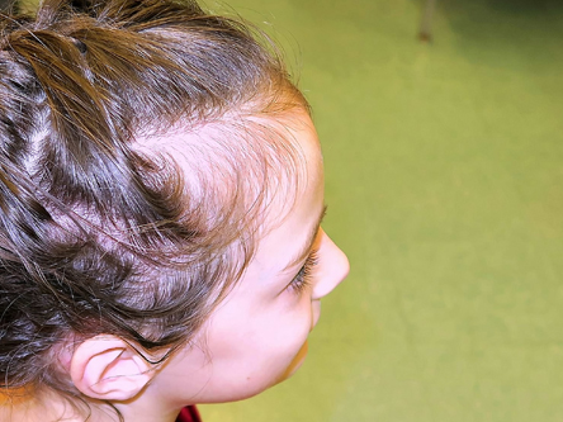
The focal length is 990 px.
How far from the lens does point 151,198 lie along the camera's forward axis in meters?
0.58

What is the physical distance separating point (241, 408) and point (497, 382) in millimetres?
446

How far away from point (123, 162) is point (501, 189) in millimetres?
1812

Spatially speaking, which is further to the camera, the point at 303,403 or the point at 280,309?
the point at 303,403

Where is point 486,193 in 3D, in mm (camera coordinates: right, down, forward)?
(430, -33, 2276)

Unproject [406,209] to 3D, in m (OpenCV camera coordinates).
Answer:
(0.26, 0.00, 2.21)

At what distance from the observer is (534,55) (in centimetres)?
283

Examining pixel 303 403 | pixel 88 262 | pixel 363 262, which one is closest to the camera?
pixel 88 262

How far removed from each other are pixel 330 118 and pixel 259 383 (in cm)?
184

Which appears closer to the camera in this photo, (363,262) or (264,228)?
(264,228)

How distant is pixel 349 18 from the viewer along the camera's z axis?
9.70 ft

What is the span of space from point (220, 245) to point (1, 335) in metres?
0.15

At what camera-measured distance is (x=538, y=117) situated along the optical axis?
2562 mm

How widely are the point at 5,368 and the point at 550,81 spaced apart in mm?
2286

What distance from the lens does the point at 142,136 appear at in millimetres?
588

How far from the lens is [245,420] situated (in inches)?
66.5

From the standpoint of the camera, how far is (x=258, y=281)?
65 cm

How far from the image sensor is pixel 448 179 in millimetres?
2317

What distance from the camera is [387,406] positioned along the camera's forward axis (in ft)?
5.69

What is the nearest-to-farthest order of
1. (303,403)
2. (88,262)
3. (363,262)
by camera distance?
(88,262)
(303,403)
(363,262)

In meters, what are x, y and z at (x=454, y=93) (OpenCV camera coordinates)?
(0.42, -0.29, 2.65)

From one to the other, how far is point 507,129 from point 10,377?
2018mm

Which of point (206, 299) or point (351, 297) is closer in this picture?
point (206, 299)
